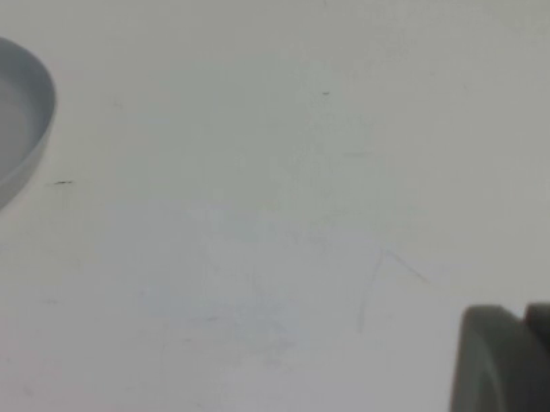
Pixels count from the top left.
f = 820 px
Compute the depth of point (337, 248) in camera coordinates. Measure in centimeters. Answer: 35.1 cm
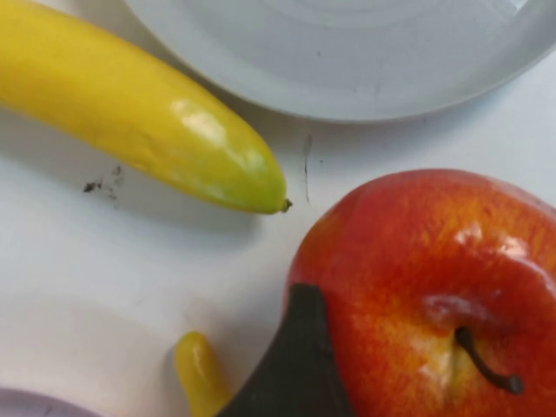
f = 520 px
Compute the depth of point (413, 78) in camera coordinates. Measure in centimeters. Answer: 18.4 cm
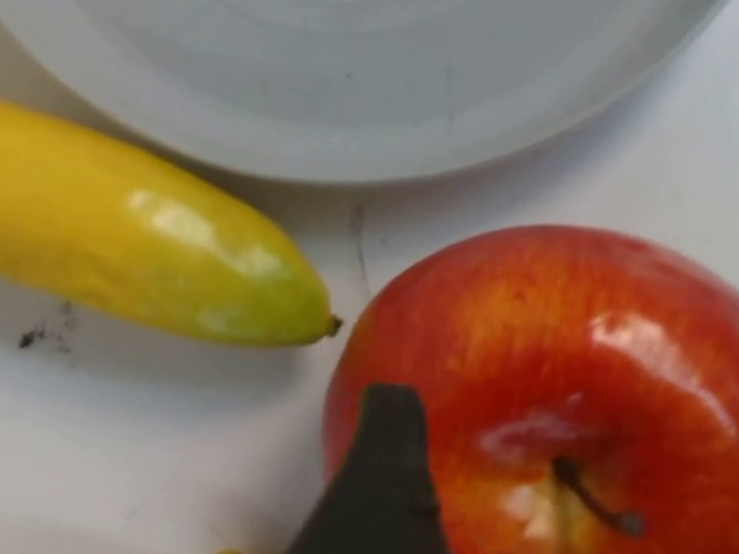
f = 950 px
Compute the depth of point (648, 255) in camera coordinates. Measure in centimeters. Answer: 15.7 cm
